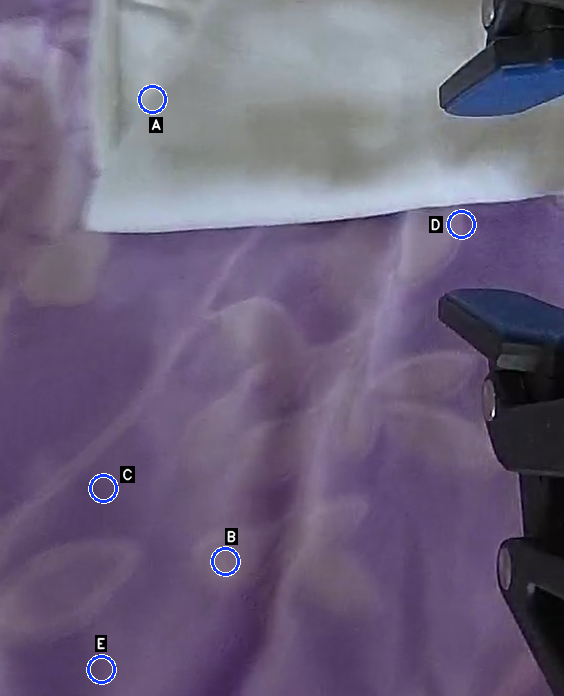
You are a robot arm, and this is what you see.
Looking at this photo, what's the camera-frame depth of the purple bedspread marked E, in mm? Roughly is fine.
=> about 183 mm
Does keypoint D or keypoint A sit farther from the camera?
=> keypoint A
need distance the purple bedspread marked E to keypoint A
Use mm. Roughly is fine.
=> about 178 mm
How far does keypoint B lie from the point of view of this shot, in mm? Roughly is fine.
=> about 190 mm
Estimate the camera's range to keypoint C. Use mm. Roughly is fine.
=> about 214 mm
